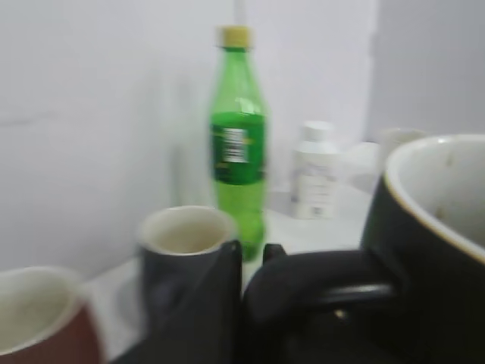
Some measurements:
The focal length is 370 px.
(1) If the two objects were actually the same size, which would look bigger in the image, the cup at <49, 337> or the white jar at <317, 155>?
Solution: The cup.
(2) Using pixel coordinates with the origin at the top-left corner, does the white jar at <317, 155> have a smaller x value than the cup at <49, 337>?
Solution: No.
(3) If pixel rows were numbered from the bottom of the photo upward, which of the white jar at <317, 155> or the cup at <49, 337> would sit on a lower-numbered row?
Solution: The cup.
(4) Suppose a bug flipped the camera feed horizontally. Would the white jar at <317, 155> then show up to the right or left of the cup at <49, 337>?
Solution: Left.
